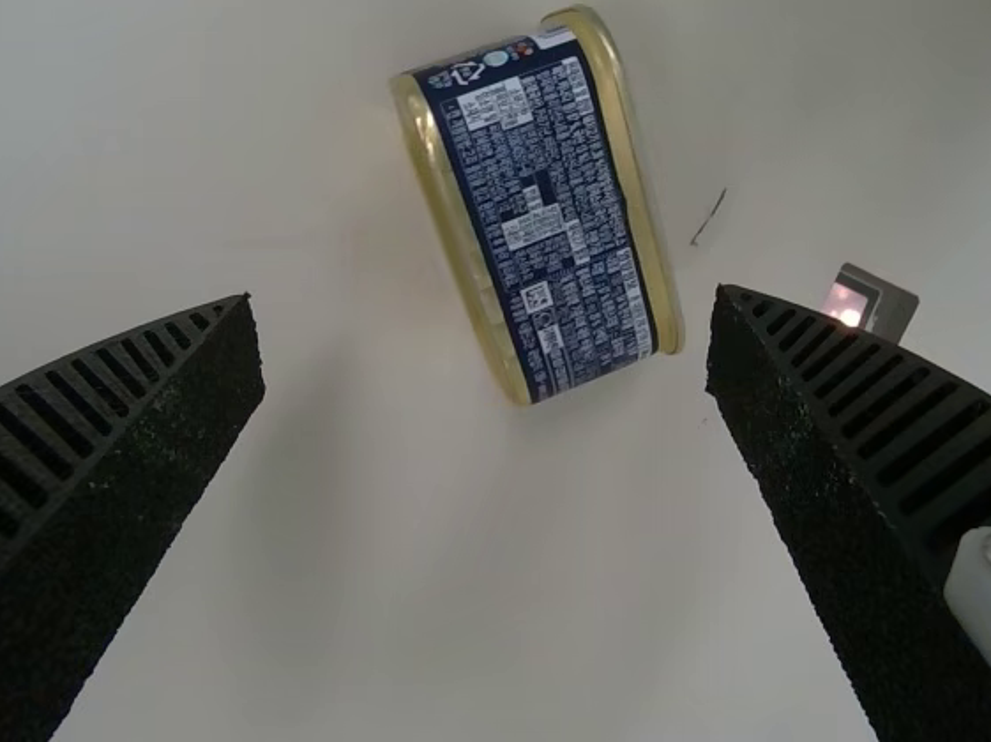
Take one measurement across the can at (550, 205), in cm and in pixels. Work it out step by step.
Actual size ≈ 9.1 cm
Edges: (492, 44), (610, 370)
Size in the image = √((610 - 492)² + (370 - 44)²) = 347 px
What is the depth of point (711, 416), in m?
0.28
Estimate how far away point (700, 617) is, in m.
0.32
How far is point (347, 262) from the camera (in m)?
0.21
